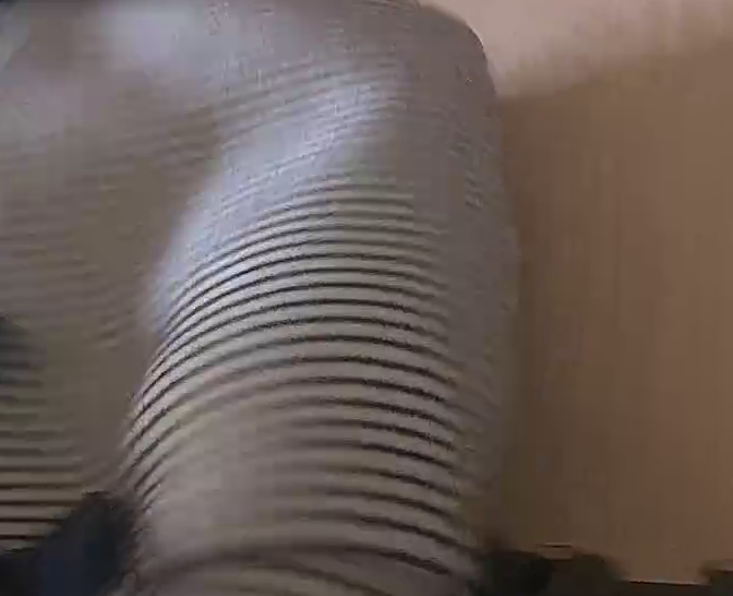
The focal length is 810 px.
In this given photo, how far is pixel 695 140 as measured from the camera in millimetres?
221

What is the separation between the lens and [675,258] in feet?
0.66

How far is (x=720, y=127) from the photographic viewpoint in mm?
221

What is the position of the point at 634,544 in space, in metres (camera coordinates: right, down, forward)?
(0.058, 0.052, 0.162)

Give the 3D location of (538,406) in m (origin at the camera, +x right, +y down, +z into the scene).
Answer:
(0.042, 0.026, 0.192)

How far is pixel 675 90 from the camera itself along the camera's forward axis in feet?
0.77

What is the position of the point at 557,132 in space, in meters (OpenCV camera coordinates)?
(0.060, -0.051, 0.243)

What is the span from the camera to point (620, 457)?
17.6cm

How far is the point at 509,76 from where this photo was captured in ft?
0.88

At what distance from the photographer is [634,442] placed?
17.6cm

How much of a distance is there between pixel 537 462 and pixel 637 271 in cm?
5.8

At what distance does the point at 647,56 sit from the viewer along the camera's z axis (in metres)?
0.25

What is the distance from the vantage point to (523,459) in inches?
7.33
